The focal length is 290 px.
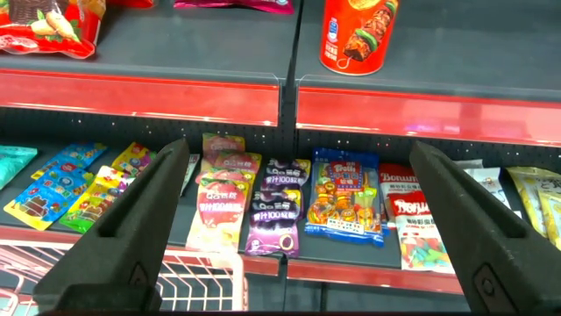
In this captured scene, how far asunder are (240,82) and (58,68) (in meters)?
0.202

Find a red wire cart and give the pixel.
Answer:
(206,281)

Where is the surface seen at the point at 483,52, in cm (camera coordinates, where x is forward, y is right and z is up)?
(32.2, 22.4, 12.4)

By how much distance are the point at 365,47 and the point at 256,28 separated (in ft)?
0.519

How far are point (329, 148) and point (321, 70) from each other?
45.6cm

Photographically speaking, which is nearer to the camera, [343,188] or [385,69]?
[385,69]

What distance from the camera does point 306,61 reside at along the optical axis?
300 mm

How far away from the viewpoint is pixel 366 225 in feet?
1.947

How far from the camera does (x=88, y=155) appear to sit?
2.488 ft

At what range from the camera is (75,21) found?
30.9 cm

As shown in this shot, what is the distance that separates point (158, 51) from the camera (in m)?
0.315

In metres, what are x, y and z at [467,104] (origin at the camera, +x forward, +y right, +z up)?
(0.263, 0.168, 0.053)

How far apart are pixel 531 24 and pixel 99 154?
3.028 ft

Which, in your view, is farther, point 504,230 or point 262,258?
point 262,258

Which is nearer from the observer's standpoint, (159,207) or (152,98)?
(159,207)

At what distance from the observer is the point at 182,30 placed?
35.6cm

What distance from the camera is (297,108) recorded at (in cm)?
27.6

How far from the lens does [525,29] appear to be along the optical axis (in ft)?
1.196
